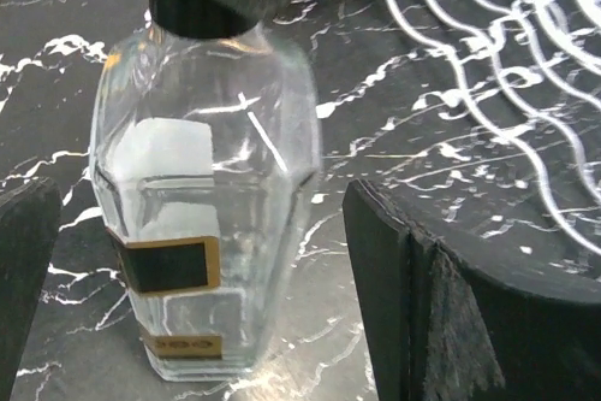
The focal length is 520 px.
The bottle @ [206, 135] lies ahead of the gripper tips, along the gripper axis, by 0.5cm.
The z-distance from the camera to the black cap @ [189, 15] is 12.1cm.
